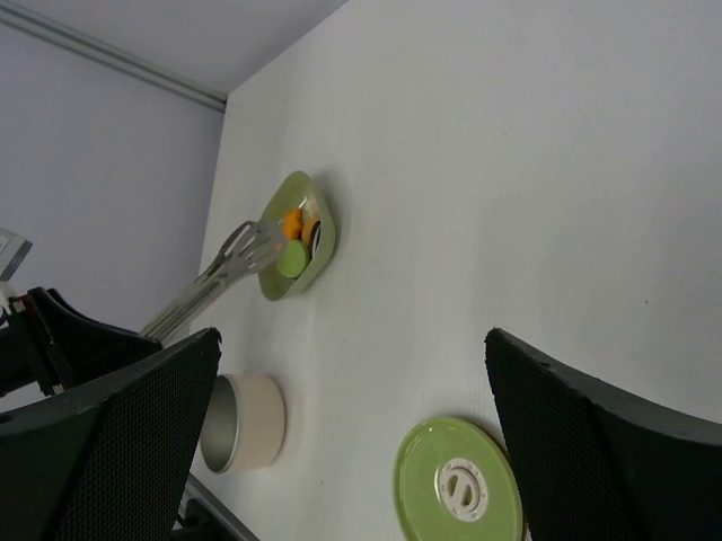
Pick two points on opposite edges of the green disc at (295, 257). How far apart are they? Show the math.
Physical size ≈ 4.3 cm
Edge pixels: (285, 275), (303, 245)
Size in the image = √((303 − 285)² + (275 − 245)²) = 35 px
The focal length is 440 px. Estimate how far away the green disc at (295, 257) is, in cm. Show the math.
Depth = focal length × physical size ÷ size in the image = 440 × 4.3 ÷ 35 = 54.1 cm
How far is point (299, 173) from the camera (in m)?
0.54
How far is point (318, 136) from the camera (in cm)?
58.4
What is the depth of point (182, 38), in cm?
74.8
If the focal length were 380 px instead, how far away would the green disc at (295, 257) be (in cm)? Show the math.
Depth = focal length × physical size ÷ size in the image = 380 × 4.3 ÷ 35 = 46.7 cm
